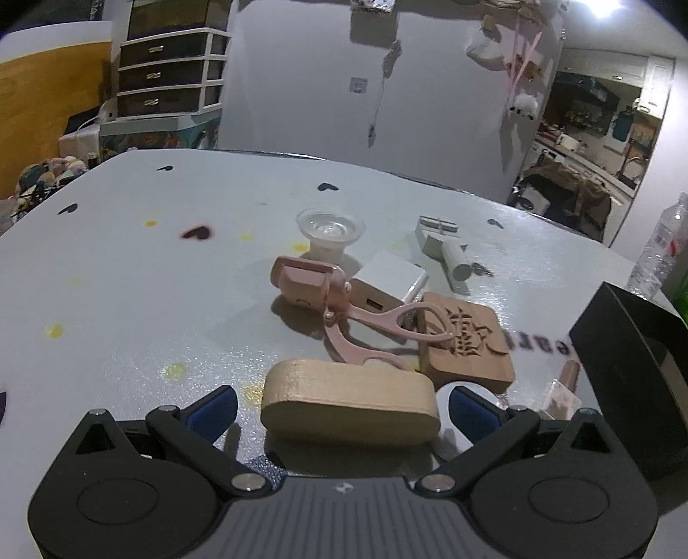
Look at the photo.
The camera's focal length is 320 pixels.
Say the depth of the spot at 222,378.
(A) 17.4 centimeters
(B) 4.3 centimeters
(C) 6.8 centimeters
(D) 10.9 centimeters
(A)
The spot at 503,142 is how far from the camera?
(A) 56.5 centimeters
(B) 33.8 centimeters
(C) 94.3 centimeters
(C)
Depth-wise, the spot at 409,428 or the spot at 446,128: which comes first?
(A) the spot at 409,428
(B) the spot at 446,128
(A)
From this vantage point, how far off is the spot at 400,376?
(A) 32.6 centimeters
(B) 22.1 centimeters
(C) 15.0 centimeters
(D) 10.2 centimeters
(C)
